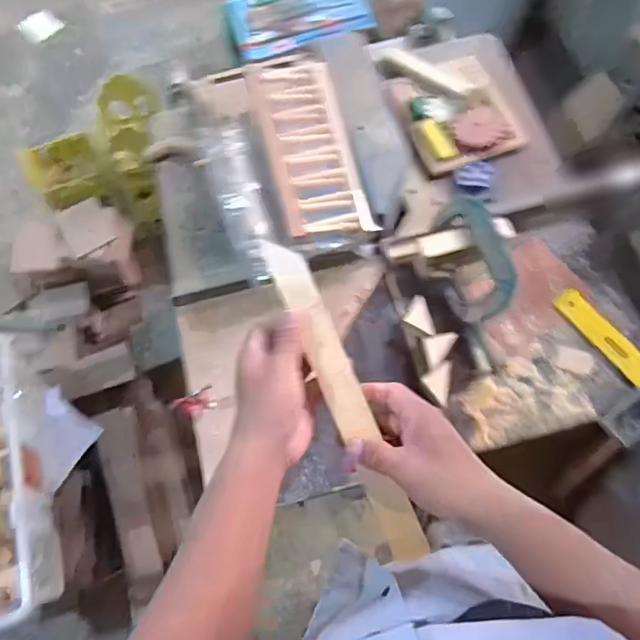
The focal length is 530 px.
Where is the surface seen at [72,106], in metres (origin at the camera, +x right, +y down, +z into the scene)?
(-0.874, -0.754, 1.854)

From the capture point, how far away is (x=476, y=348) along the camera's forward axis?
69.5cm

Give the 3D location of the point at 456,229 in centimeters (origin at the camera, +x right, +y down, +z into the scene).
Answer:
(18.2, -12.1, 70.0)

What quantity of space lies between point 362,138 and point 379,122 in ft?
0.172

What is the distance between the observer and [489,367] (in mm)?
684

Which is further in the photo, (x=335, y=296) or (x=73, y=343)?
(x=73, y=343)

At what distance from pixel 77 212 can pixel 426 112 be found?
0.931 metres

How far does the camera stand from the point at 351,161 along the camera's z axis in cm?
72.0

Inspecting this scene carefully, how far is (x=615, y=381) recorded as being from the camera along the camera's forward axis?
67.4cm

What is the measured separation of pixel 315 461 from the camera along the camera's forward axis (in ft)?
2.191

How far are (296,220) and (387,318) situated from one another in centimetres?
18.3

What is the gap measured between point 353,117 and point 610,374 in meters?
0.491

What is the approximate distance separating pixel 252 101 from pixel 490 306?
44.5cm

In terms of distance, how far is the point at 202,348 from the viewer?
708 millimetres

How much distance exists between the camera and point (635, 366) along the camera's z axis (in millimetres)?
673

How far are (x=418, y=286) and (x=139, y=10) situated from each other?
2116 millimetres

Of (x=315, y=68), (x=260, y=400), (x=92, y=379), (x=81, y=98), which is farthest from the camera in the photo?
(x=81, y=98)

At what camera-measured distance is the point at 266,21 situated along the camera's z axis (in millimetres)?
1604

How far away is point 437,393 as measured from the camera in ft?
2.147

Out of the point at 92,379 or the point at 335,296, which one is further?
the point at 92,379

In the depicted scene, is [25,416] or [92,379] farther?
[92,379]

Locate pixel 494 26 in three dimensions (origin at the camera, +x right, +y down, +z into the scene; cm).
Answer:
(58.1, -97.9, 175.4)

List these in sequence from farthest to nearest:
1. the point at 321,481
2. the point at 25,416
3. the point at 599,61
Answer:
1. the point at 599,61
2. the point at 25,416
3. the point at 321,481
